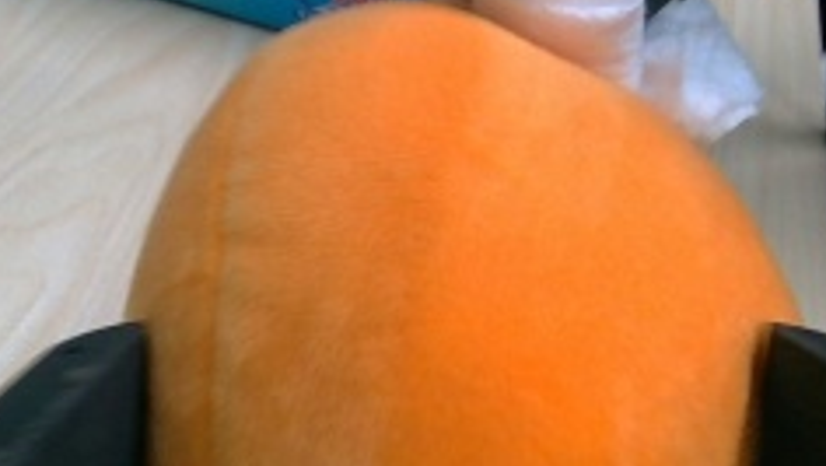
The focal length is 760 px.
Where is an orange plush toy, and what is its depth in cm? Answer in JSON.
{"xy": [460, 292], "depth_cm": 8.6}
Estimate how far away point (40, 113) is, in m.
0.232
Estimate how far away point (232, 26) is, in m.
0.271
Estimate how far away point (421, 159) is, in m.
0.099
